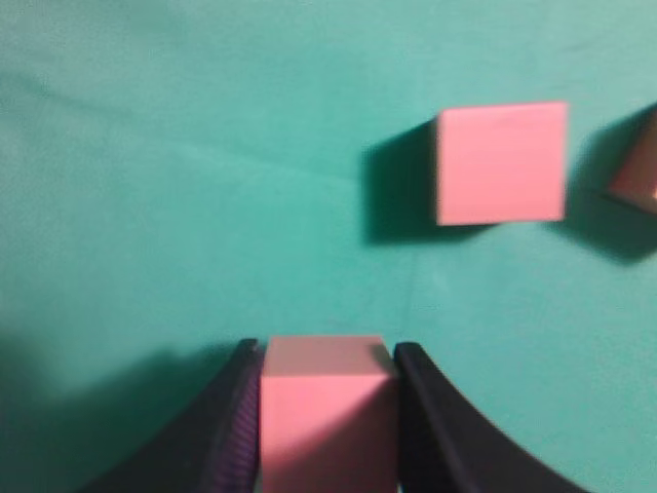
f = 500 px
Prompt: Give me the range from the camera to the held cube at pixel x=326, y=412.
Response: 10.6 centimeters

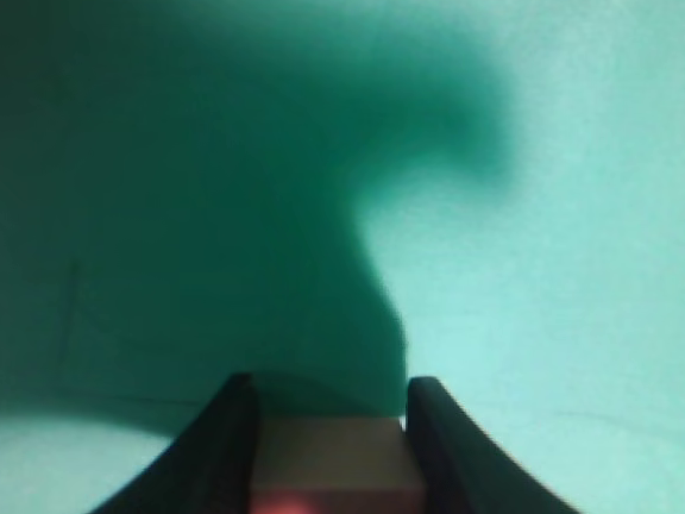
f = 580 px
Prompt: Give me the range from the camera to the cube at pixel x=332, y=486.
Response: 9.7 centimeters

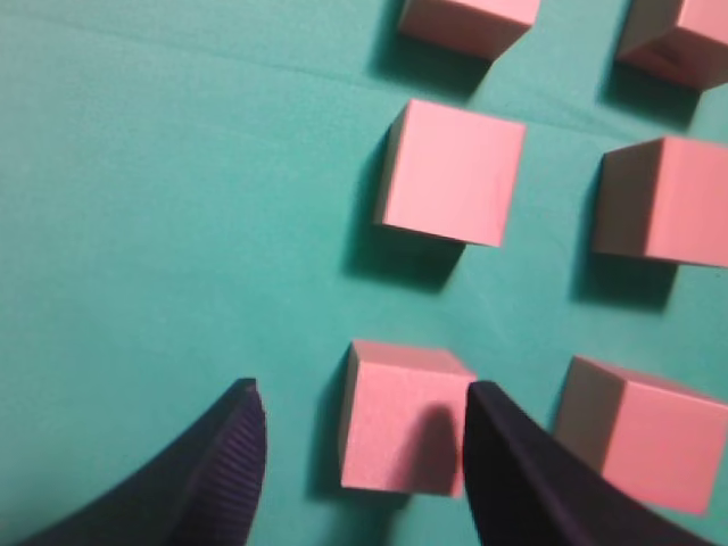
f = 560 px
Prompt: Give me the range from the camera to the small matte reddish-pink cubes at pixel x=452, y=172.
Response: 13.5 centimeters

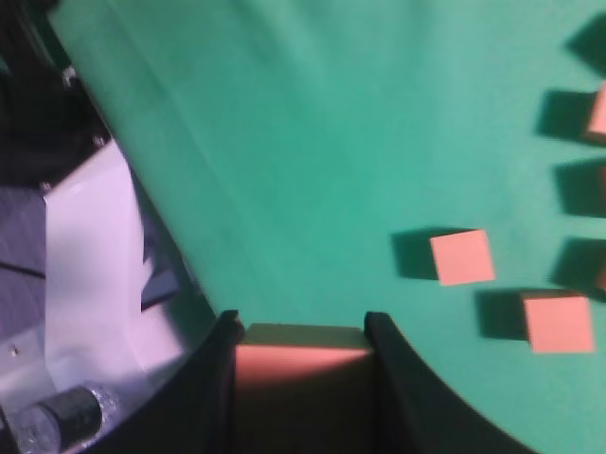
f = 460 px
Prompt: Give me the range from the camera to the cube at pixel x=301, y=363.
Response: 9.8 centimeters

